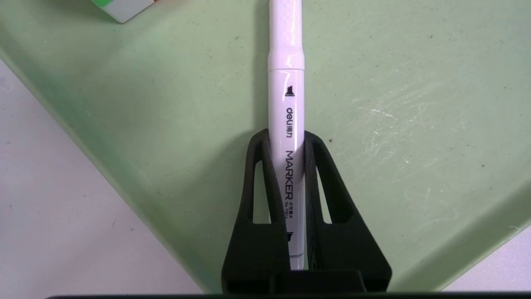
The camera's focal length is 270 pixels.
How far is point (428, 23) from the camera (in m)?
0.13
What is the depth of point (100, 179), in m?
0.13
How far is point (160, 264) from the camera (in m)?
0.13
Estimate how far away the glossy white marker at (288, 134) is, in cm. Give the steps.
Real size ≈ 1.4 cm
Edge pixels: (269, 135), (303, 134)
Size in pixels = sqrt((303 - 269)^2 + (135 - 134)^2) = 34 px
Distance = focal length * real size / size in pixels = 270 * 1.4 / 34 = 11.1 cm
